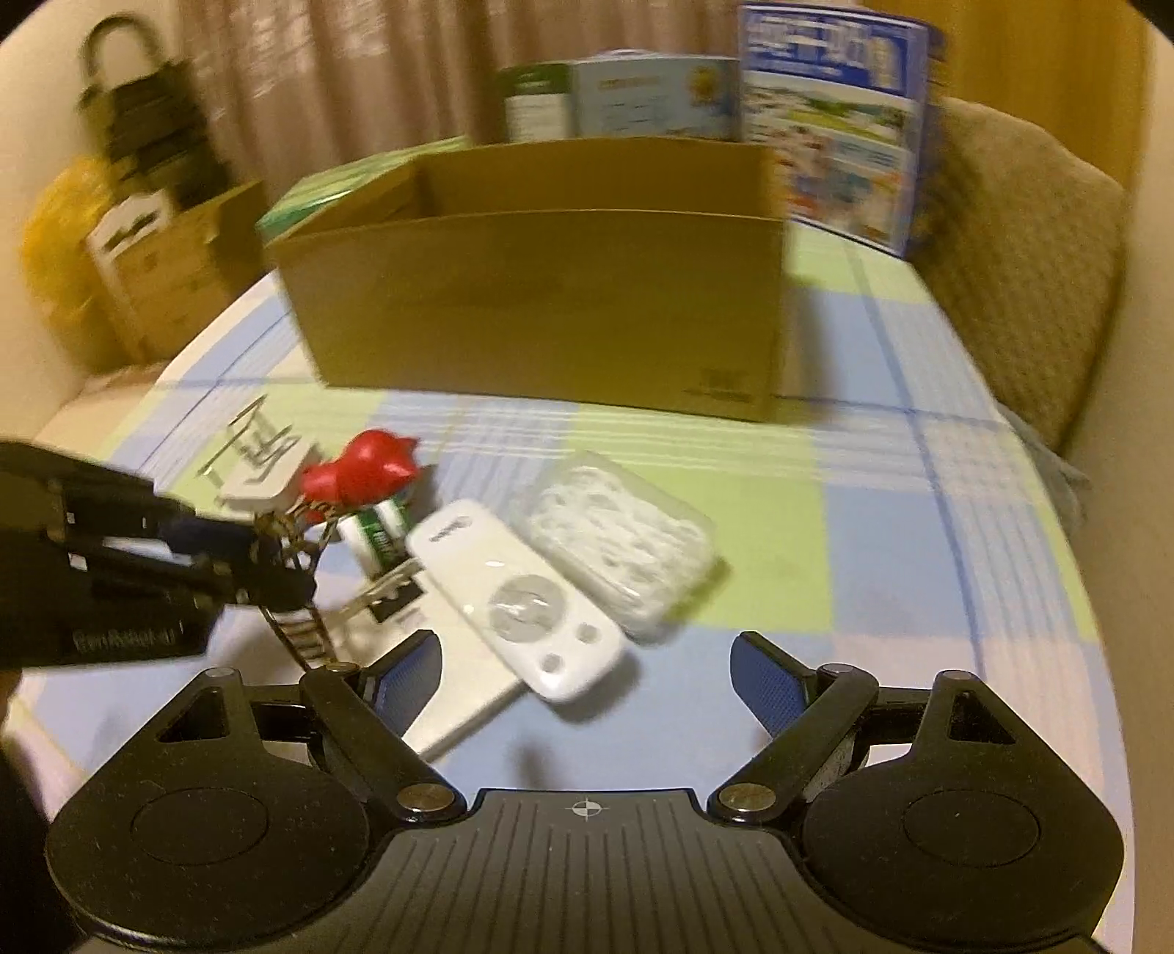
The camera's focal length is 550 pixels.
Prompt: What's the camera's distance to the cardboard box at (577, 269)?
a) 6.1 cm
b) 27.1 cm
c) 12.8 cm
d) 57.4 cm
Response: b) 27.1 cm

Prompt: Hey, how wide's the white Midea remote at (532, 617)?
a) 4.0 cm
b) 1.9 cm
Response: a) 4.0 cm

